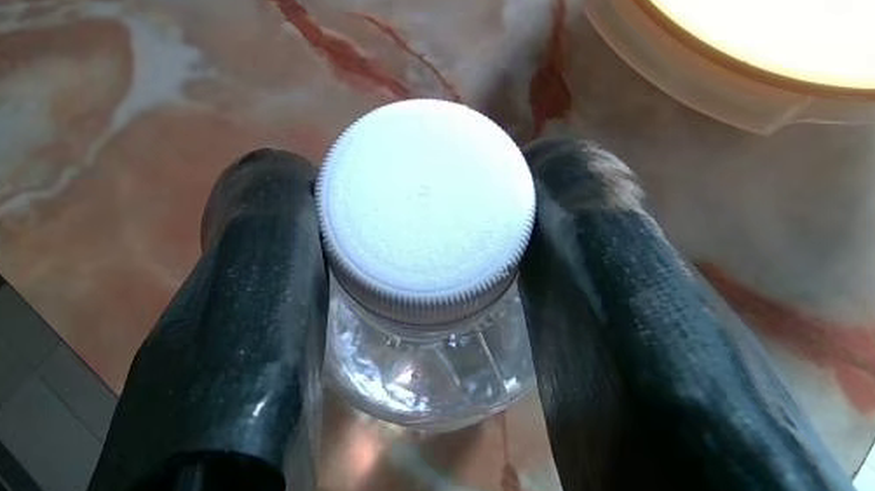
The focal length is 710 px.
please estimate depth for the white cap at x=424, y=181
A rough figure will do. That's 9 centimetres.
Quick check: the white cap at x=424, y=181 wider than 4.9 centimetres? Nope
